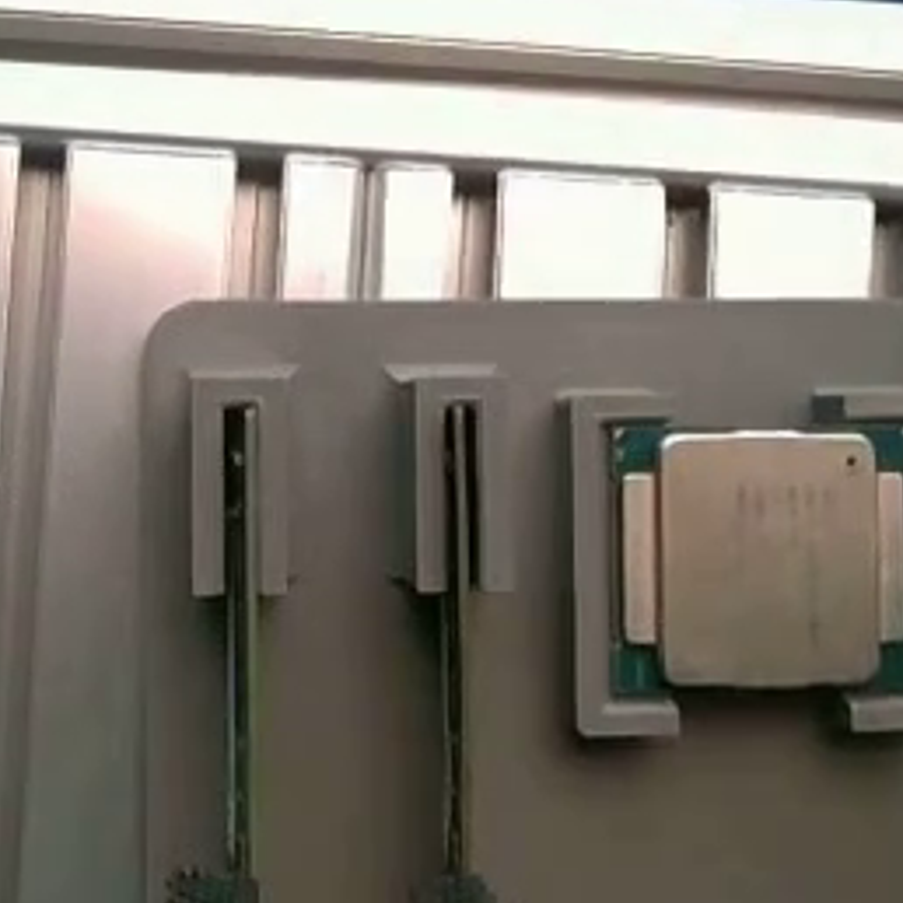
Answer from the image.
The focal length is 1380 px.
* **gripper opening for the square silver processor socket at (x=768, y=516):** 4 centimeters
* **depth of the square silver processor socket at (x=768, y=516):** 23 centimeters
